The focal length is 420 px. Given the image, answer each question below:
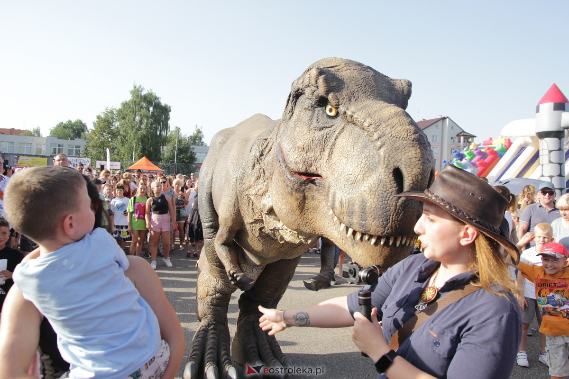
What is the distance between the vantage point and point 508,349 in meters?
1.17

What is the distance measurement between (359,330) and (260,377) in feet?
6.68

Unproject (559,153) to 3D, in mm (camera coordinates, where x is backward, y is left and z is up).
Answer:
(-11609, -7696, 1014)

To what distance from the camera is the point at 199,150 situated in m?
63.6

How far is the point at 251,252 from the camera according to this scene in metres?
2.84

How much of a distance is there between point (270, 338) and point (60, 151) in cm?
6980

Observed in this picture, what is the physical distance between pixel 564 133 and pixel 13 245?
13229mm

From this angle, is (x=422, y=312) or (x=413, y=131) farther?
(x=413, y=131)

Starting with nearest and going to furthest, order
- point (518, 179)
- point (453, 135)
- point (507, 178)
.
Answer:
point (518, 179) → point (507, 178) → point (453, 135)

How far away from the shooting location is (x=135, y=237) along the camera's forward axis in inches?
294

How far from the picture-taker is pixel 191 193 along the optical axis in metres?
9.38

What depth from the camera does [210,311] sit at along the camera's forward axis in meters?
3.36

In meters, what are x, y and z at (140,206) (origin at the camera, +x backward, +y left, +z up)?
(-7.40, 2.57, -0.30)

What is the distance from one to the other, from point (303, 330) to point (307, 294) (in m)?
1.72

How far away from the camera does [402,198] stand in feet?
5.20

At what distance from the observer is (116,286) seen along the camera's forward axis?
1318mm

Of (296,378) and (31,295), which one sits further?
(296,378)

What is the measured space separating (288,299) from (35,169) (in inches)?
187

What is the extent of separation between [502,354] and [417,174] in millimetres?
676

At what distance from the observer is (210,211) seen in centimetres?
318

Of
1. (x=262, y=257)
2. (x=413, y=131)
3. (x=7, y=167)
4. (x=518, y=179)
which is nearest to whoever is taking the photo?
(x=413, y=131)

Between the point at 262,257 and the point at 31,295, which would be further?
the point at 262,257

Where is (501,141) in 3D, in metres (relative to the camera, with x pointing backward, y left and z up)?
(-16.73, -8.76, 1.94)
